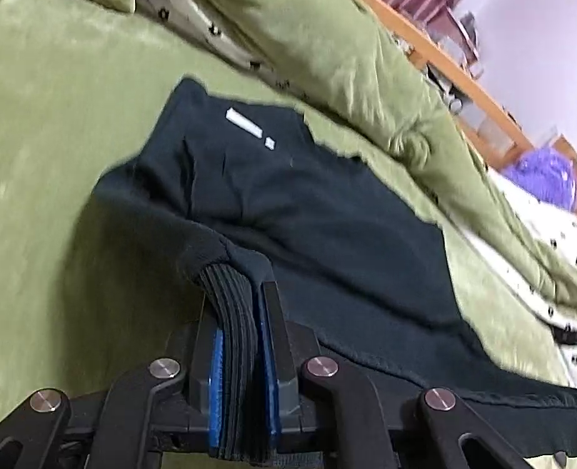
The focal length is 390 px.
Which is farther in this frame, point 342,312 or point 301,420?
point 342,312

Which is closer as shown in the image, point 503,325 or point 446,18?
point 503,325

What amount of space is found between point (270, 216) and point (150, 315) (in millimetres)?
183

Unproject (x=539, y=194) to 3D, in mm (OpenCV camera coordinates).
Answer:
(979, -123, 1260)

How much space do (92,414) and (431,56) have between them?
4.263 ft

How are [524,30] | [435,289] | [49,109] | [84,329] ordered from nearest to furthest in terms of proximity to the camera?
1. [84,329]
2. [49,109]
3. [435,289]
4. [524,30]

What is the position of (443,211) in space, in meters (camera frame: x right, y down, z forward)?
(0.373, -0.047, 0.871)

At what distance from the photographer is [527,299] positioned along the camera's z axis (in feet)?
2.841

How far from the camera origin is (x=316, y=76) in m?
0.683

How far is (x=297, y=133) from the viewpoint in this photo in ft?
1.943

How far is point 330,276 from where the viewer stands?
1.466ft

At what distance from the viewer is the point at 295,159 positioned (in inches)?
21.75

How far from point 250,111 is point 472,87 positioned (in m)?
0.993

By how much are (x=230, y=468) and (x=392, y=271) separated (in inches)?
13.69

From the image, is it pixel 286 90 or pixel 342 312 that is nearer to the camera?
pixel 342 312

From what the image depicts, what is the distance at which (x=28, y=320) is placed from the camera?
0.718ft

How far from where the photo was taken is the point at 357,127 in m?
0.816

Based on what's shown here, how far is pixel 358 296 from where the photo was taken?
463mm

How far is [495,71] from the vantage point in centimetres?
198.8

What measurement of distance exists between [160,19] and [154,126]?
378 millimetres

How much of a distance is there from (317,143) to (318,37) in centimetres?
21.1

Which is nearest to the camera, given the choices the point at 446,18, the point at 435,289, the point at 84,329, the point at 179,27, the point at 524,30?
the point at 84,329

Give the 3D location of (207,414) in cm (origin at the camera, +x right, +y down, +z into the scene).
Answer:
(-1.5, 3.7, 7.1)
